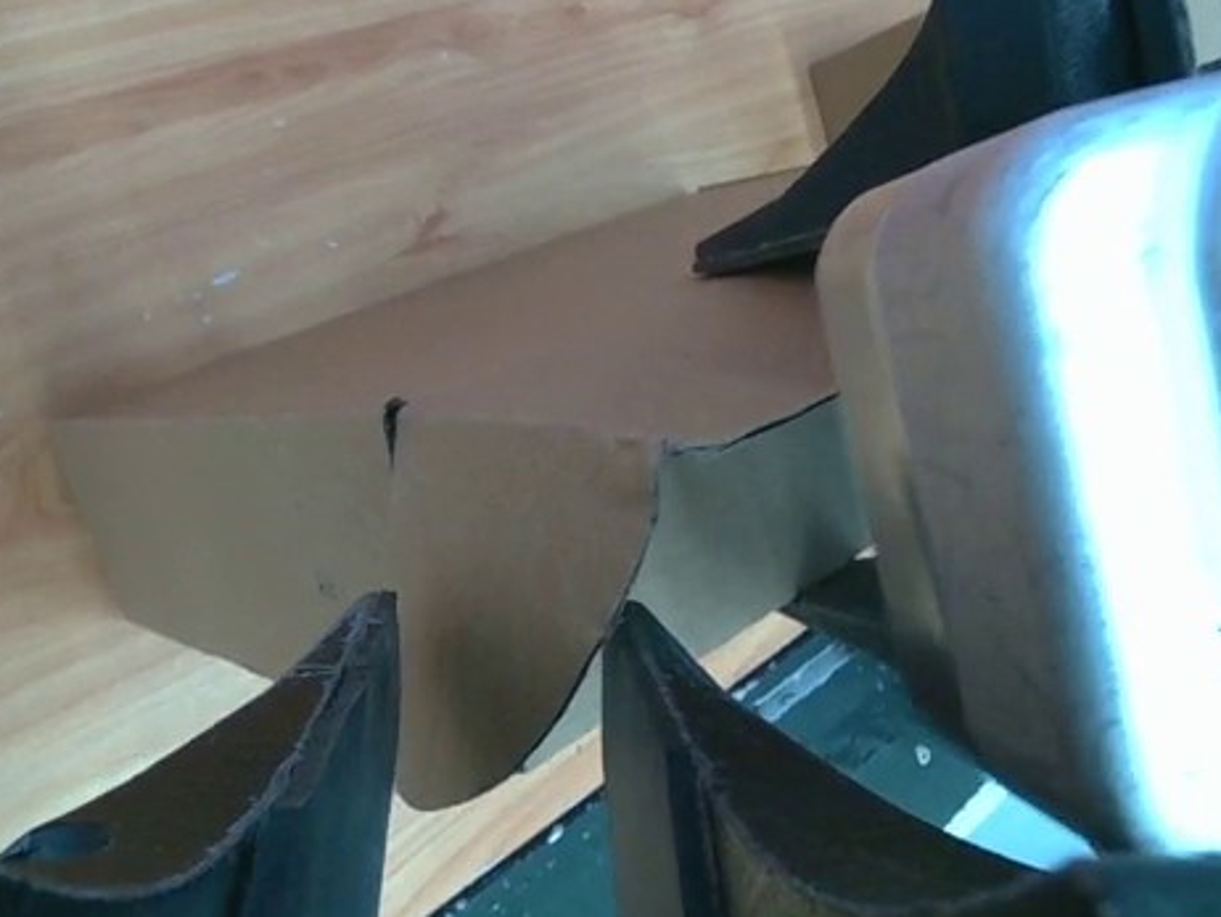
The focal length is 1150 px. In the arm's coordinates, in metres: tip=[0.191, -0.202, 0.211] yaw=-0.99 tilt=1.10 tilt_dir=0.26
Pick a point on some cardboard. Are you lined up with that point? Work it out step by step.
Cardboard: at (532, 447)
Going straight down, the gripper lands at: (498, 620)
Error right in the image ≈ -0.005 m, ignoring height (the point only appears right of the landing spot because of the viewpoint)
Error up in the image ≈ 0.020 m
Image right, in the arm's axes = (cos(yaw), sin(yaw)) = (cos(-0.99), sin(-0.99)) = (0.549, -0.836)
Image up, in the arm's axes = (-sin(yaw), cos(yaw)) = (0.836, 0.549)
Move = error right × image right + error up × image up = -0.005 × (0.549, -0.836) + 0.020 × (0.836, 0.549) = (0.014, 0.015) m
New position = tip + move = (0.191, -0.202) + (0.014, 0.015) = (0.205, -0.187) m
Length of the move = √(0.014² + 0.015²) = 0.021 m
Lined up (within 0.02 m)? 0.021 ≥ 0.02, so no
